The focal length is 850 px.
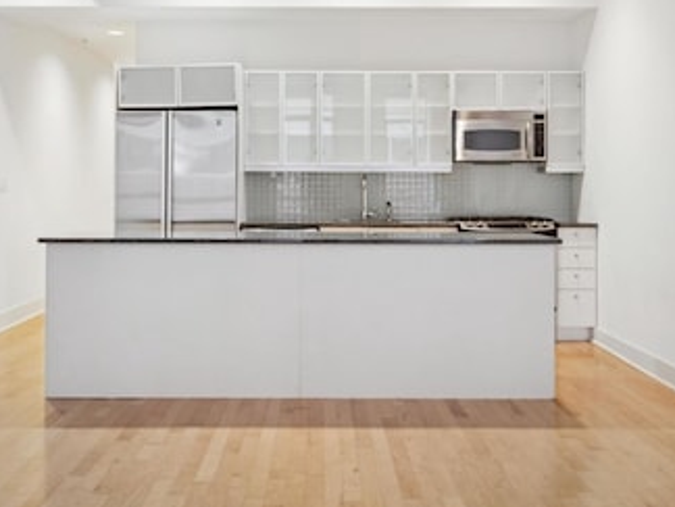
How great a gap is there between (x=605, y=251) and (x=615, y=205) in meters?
0.42

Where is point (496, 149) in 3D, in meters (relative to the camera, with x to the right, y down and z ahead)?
(1.29, -0.84, 6.80)

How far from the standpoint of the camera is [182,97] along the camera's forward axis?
22.1 feet

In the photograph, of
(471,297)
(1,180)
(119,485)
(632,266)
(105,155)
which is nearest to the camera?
(119,485)

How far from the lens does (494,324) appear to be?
4735 millimetres

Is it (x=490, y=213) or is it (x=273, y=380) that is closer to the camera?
(x=273, y=380)

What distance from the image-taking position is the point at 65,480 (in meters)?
3.48

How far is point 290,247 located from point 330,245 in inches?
8.7

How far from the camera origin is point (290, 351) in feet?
15.7

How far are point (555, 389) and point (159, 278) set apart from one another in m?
2.31

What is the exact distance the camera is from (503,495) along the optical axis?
328 cm

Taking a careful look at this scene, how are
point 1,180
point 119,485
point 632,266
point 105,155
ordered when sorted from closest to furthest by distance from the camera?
1. point 119,485
2. point 632,266
3. point 1,180
4. point 105,155

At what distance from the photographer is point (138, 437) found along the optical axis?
407 centimetres

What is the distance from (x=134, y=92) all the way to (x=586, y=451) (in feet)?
15.0

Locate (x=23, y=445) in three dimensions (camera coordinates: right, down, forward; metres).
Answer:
(-1.41, 0.86, 3.97)

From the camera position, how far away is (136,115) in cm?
679

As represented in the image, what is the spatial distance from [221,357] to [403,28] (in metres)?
3.65

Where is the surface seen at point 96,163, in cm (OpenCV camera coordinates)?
(-263, -99, 935)

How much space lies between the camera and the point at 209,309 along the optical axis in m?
4.77

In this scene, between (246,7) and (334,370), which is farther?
(246,7)

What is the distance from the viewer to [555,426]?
13.9 feet

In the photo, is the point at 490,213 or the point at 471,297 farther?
the point at 490,213

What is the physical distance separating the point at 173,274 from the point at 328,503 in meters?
1.97
